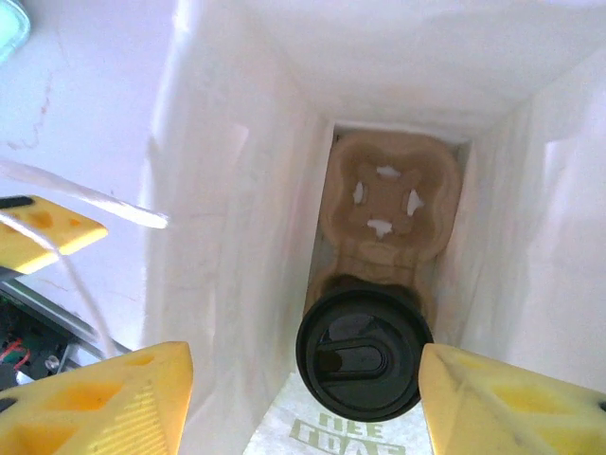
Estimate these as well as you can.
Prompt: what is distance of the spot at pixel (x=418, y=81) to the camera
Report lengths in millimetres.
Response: Looks like 162 mm.

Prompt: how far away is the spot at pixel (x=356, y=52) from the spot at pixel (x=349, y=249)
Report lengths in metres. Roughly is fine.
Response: About 0.19 m.

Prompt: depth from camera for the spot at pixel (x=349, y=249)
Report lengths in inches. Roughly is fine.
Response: Looks like 12 in.

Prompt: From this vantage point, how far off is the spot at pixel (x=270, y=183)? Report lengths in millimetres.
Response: Maybe 185 mm.

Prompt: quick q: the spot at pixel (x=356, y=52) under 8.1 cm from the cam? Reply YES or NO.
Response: NO

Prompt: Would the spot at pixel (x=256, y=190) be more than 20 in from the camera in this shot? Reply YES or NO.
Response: NO

